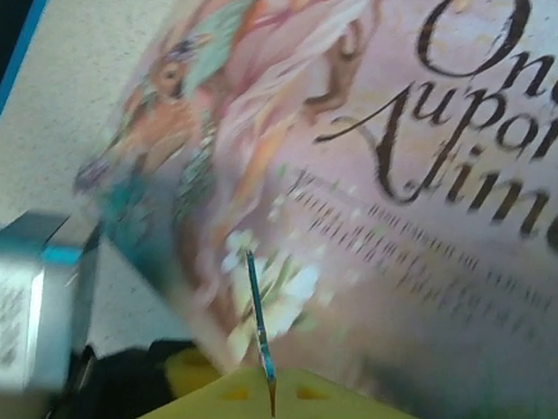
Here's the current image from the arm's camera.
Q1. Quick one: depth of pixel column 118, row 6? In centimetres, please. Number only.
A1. 45.2

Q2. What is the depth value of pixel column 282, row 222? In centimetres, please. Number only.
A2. 14.2

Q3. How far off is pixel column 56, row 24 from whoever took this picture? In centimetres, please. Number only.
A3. 54.2

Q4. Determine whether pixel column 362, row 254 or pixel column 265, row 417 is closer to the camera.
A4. pixel column 265, row 417

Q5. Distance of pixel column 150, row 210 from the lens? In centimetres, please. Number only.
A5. 18.1

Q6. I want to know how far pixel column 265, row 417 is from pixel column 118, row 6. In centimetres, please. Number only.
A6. 46.2

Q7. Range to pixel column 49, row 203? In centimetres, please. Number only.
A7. 44.1

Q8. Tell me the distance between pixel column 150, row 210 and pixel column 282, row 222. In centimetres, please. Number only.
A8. 6.2

